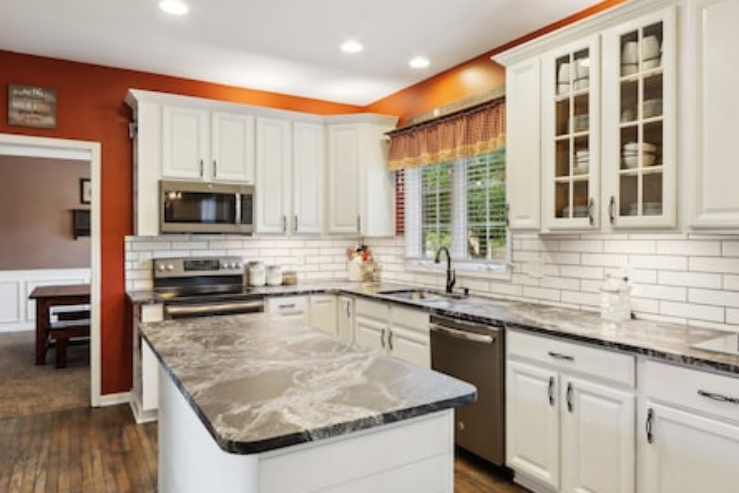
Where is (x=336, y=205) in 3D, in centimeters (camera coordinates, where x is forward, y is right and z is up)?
(495, -31, 39)

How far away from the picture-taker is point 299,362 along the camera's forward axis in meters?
1.92

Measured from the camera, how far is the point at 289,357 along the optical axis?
200 centimetres

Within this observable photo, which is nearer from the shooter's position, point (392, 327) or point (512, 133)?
point (512, 133)

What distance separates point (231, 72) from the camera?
4.43 meters

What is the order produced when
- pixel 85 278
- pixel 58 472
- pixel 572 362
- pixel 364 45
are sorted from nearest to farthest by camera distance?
pixel 572 362, pixel 58 472, pixel 364 45, pixel 85 278

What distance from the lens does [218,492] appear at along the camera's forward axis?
162cm

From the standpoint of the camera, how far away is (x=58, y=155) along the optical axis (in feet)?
25.1

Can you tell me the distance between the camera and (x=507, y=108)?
130 inches

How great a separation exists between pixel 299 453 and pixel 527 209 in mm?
2222

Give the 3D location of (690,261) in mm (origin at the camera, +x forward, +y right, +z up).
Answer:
(2625, 1593, -74)

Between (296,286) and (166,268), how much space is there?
1078mm

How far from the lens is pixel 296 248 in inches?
202

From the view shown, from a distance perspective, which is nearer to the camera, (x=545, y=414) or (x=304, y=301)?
(x=545, y=414)

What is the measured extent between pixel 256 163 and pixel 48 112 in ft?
5.23

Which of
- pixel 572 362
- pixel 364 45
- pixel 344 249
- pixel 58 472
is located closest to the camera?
pixel 572 362

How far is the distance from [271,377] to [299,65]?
3.12m

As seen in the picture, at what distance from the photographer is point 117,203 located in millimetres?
4339

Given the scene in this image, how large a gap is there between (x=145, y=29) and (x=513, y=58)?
94.2 inches

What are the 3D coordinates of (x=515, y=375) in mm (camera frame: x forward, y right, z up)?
(2799, 769, -682)

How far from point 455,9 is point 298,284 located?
2736 mm

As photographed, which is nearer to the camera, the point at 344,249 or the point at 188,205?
the point at 188,205

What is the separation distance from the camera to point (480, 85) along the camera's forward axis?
13.0 feet
